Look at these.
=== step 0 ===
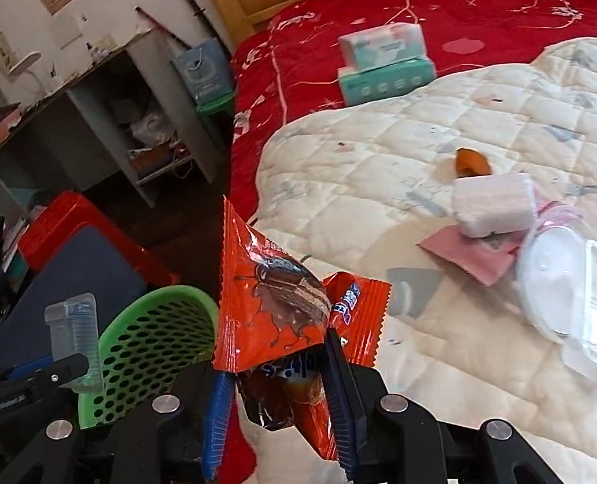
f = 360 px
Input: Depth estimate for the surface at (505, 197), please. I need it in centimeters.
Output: 20.6cm
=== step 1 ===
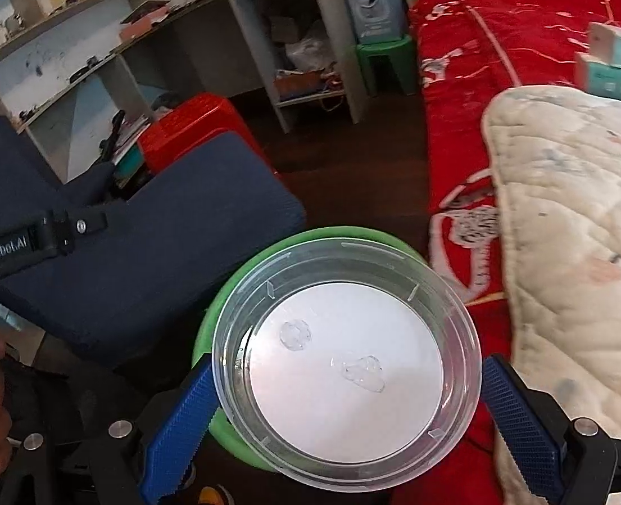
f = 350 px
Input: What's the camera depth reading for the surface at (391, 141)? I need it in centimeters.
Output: 128.6cm
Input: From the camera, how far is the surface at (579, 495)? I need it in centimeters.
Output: 3.8cm
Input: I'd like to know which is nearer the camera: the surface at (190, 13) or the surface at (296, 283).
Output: The surface at (296, 283)
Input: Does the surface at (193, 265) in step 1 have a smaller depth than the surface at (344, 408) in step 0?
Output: No
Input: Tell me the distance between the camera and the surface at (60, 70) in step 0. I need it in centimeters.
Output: 150.3cm
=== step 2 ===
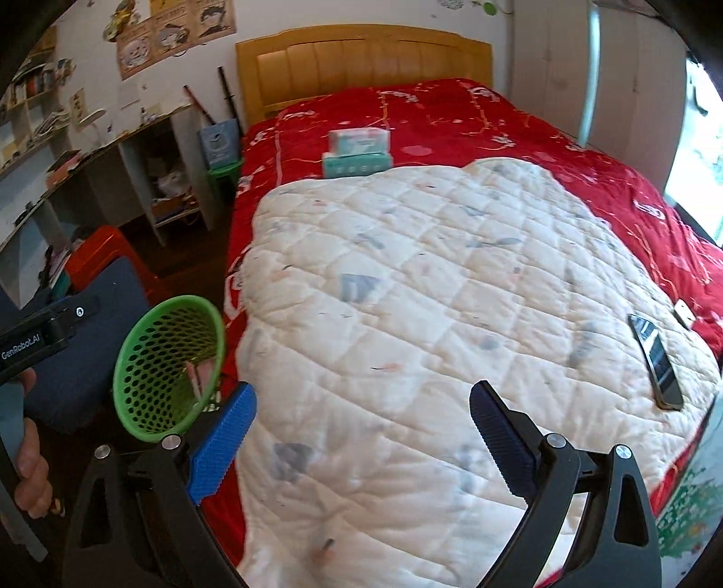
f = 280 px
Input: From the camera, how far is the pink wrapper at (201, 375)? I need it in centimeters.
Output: 51.6cm
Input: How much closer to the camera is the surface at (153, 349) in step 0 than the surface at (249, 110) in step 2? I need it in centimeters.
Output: 73.5cm
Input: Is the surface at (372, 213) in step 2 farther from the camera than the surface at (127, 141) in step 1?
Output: No
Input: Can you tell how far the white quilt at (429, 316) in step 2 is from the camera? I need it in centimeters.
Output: 29.2cm
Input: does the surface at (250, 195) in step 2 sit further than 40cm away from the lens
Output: Yes
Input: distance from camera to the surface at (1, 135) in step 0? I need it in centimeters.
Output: 145.4cm
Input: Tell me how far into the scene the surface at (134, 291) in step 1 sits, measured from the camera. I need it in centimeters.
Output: 48.6cm
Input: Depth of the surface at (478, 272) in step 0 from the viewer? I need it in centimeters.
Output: 21.2cm
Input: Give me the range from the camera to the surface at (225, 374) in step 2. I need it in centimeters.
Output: 34.4cm
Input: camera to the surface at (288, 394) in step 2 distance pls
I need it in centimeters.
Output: 23.3cm
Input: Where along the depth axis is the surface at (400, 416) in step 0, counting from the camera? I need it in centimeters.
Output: 7.0cm
